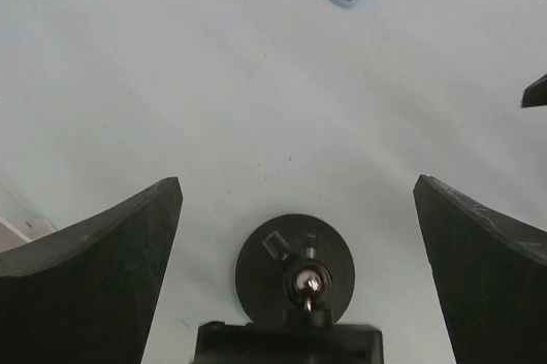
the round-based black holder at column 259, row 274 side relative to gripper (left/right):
left
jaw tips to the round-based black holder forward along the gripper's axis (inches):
2.2
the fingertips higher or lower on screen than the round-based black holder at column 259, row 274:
higher
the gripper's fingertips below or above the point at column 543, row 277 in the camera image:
above
